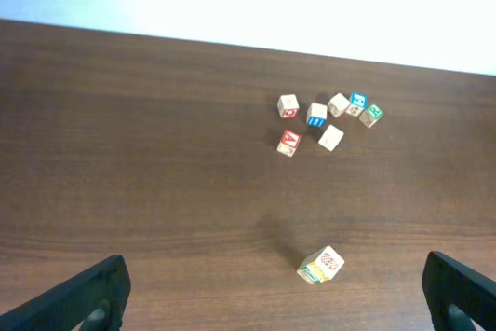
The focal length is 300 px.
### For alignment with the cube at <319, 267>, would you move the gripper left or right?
Right, as far as I can tell.

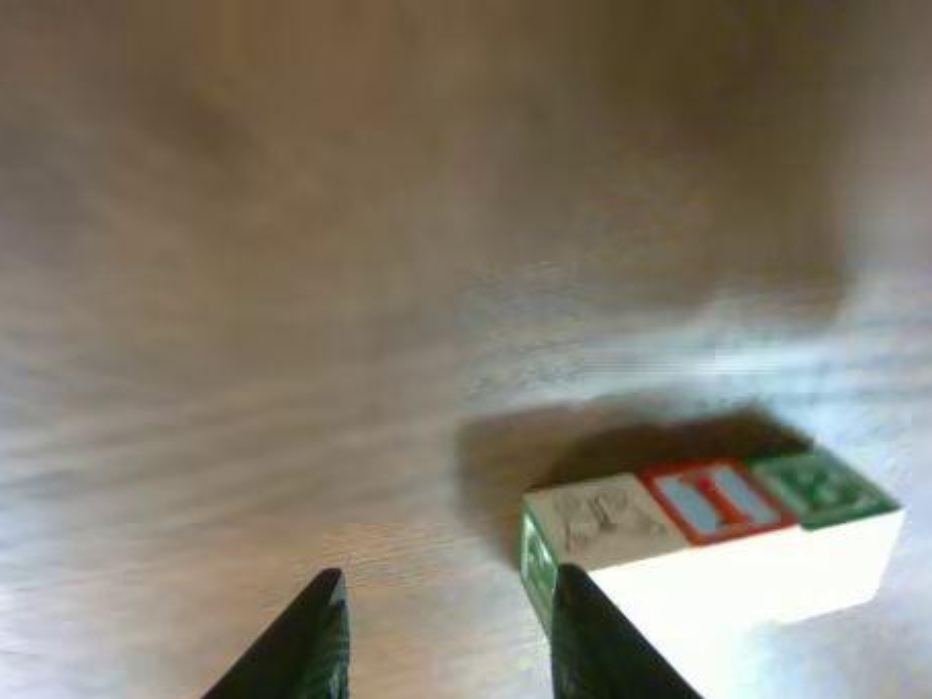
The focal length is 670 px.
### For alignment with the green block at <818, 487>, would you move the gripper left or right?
Right, as far as I can tell.

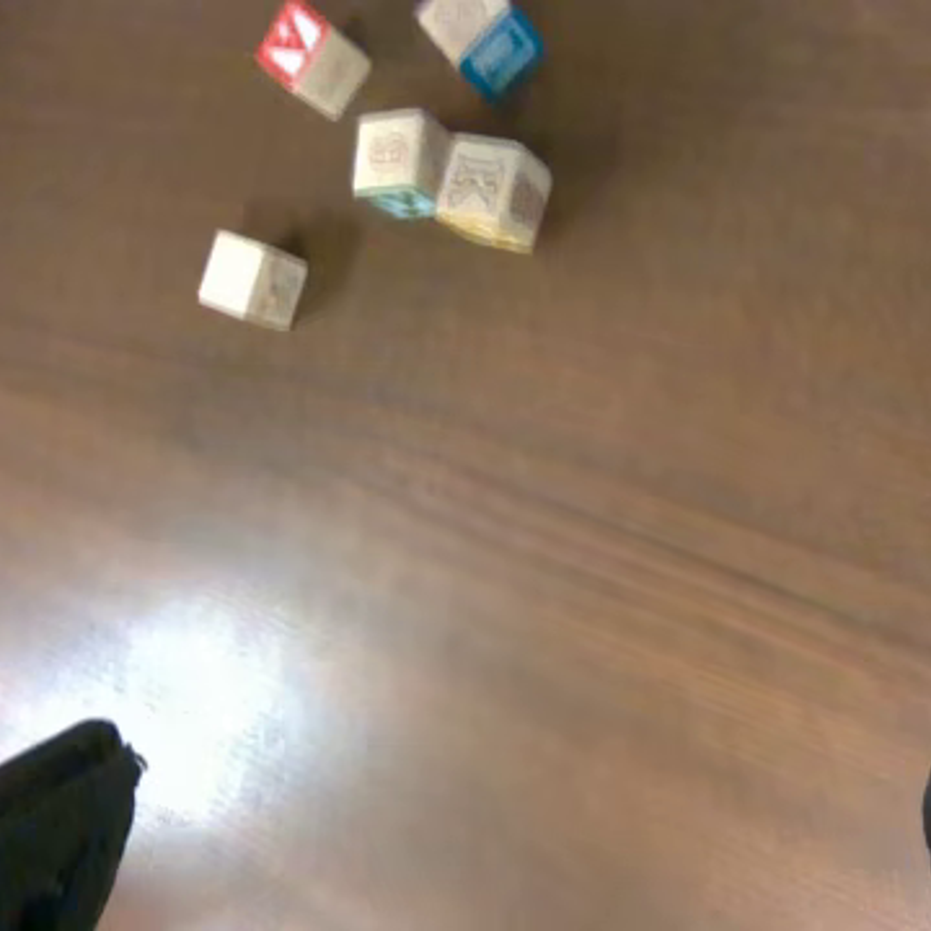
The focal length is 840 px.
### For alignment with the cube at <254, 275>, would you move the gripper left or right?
Left, as far as I can tell.

